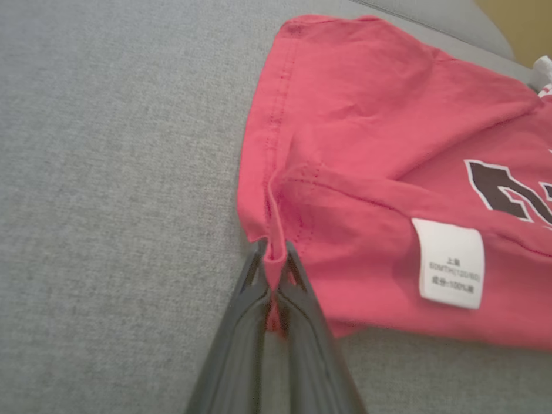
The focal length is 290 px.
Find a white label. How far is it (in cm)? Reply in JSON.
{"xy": [453, 263], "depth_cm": 9.8}
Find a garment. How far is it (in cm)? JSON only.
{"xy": [396, 137], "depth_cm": 15.5}
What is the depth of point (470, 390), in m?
0.114
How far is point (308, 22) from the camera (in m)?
0.194
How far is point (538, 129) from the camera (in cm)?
19.7
